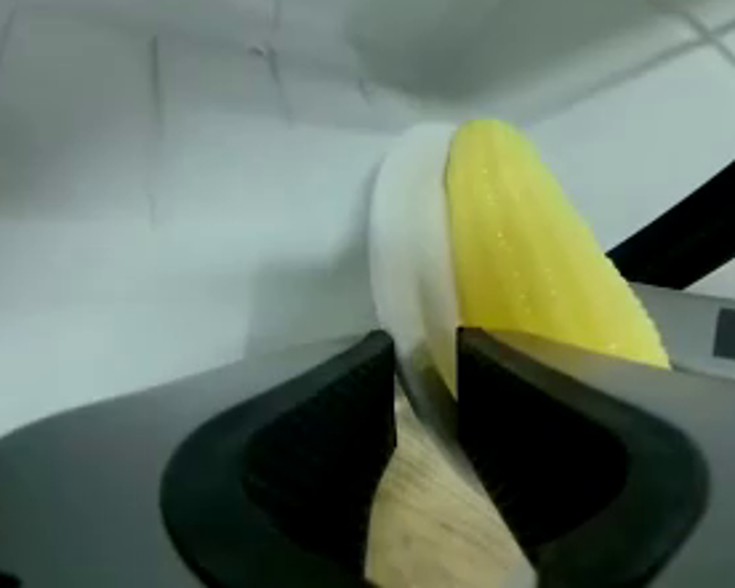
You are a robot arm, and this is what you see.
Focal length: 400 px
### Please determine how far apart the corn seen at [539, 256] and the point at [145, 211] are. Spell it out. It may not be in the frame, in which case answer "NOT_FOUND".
thirteen centimetres

